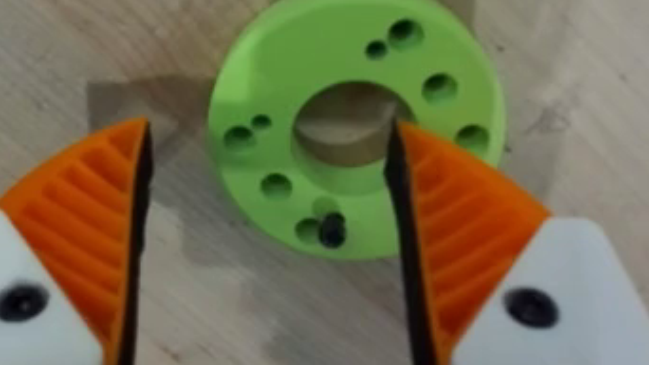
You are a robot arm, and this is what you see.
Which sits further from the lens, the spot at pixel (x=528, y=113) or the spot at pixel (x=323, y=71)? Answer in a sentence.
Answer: When the spot at pixel (x=323, y=71) and the spot at pixel (x=528, y=113) are compared by camera distance, the farther is the spot at pixel (x=528, y=113).
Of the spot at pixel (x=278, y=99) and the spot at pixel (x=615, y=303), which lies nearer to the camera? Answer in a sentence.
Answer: Measured from the camera, the closer of the spot at pixel (x=278, y=99) and the spot at pixel (x=615, y=303) is the spot at pixel (x=615, y=303).
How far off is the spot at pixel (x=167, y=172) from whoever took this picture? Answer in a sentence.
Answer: In this image, the depth of the spot at pixel (x=167, y=172) is roughly 234 mm.
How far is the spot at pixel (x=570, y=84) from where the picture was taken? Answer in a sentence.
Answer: Measured from the camera, the spot at pixel (x=570, y=84) is 223 mm away.
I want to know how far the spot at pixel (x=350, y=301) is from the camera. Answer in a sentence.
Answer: Measured from the camera, the spot at pixel (x=350, y=301) is 263 mm away.
